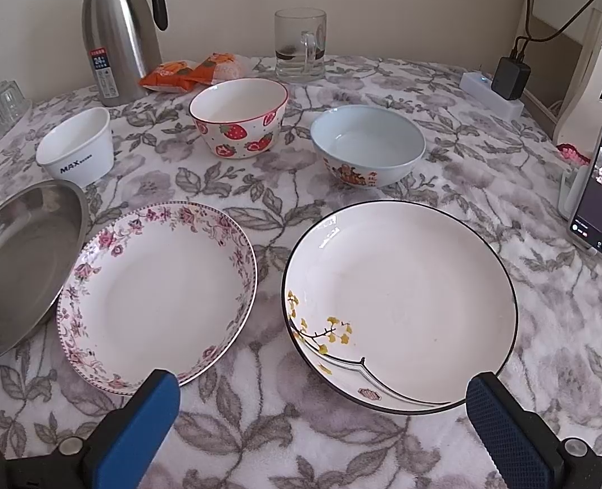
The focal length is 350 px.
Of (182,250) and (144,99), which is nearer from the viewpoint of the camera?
(182,250)

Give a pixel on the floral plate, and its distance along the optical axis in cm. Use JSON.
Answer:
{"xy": [160, 291], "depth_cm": 27.9}

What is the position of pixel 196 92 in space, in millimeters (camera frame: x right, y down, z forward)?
(-171, -248, 507)

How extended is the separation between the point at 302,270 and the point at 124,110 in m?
0.46

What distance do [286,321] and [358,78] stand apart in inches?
17.81

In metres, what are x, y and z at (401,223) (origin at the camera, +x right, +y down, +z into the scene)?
(0.089, -0.019, 0.300)

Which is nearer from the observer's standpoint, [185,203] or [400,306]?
[400,306]

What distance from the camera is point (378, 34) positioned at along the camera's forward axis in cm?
58.7

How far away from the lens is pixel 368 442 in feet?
0.66

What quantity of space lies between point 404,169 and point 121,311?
0.923ft

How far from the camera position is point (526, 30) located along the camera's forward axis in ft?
1.62

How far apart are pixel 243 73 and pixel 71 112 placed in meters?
0.36

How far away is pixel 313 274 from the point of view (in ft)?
0.90

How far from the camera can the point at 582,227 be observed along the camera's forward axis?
0.957ft

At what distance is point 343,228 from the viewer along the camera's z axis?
0.29 metres

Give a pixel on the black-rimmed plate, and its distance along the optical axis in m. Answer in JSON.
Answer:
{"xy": [401, 303], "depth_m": 0.268}

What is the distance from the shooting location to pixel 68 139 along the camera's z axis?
1.304 feet

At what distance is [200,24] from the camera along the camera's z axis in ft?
1.85
